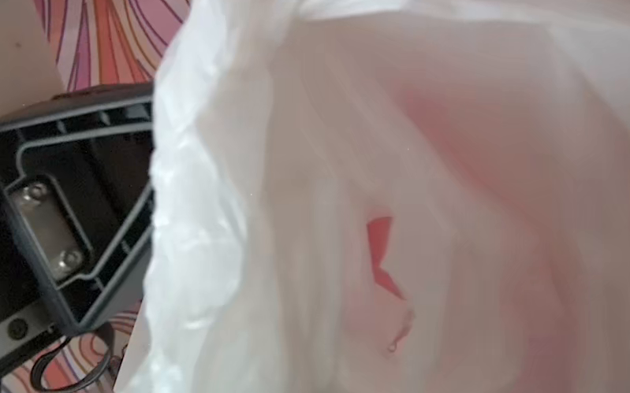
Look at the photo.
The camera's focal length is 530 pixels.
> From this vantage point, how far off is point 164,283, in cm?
7.9 cm
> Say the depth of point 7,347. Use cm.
16.2 cm
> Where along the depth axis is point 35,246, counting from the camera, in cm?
15.6 cm
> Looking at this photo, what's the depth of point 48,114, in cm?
14.3 cm
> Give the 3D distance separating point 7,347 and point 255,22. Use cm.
14.2 cm
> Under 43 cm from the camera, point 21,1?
yep
